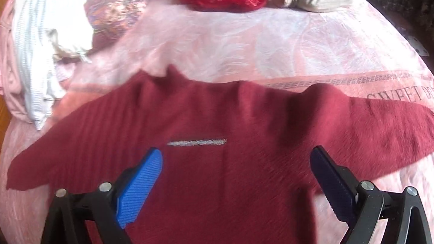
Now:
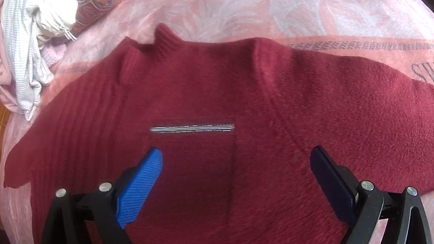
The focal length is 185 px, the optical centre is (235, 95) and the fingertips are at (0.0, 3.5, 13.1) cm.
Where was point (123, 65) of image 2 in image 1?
[141, 93]
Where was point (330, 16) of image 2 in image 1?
[302, 58]
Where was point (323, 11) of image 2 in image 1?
[296, 55]
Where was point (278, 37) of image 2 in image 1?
[259, 79]
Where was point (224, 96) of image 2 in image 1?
[219, 121]
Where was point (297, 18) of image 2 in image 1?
[275, 61]
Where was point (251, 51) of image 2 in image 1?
[238, 90]
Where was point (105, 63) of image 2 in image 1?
[124, 89]
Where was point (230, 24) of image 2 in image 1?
[223, 65]
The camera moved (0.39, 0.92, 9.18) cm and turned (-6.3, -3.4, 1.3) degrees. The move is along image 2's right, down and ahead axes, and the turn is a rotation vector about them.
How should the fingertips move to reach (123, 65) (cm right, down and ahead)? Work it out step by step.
Match in image 1: (141, 93)
Lens distortion: too large to triangulate
Estimated depth ~ 22.5 cm
Right of the camera ~ -15.8 cm
Down from the camera ~ -4.2 cm
From the fingertips = (right, down, depth) - fingertips = (-15.8, -4.2, 22.5) - (0.0, 3.5, 13.1) = (-15.8, -7.7, 9.4) cm
Is that point where the fingertips would close? no
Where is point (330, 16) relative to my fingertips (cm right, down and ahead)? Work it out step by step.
Match in image 1: (302, 58)
Lens distortion: too large to triangulate
Estimated depth ~ 24.5 cm
Right of the camera ~ 15.1 cm
Down from the camera ~ -12.5 cm
From the fingertips = (right, down, depth) - fingertips = (15.1, -12.5, 24.5) - (0.0, 3.5, 13.1) = (15.1, -16.0, 11.4) cm
Is that point where the fingertips would close? no
